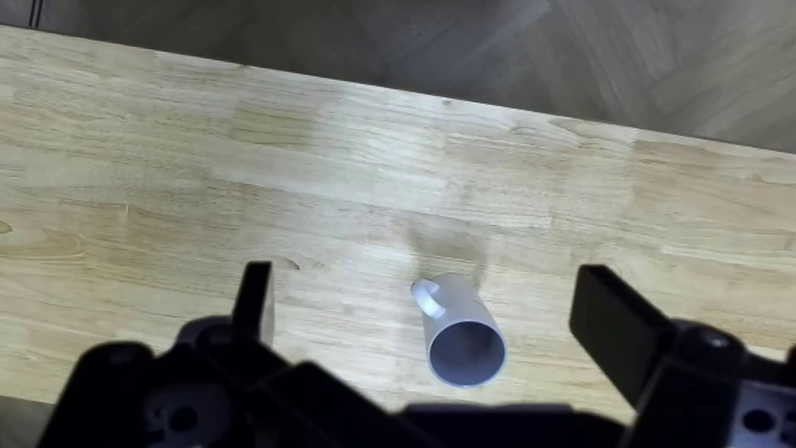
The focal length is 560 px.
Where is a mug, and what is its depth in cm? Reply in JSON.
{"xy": [450, 305], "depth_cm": 61.4}
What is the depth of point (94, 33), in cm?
132.9
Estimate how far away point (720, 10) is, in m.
1.204
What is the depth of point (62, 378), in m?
0.790
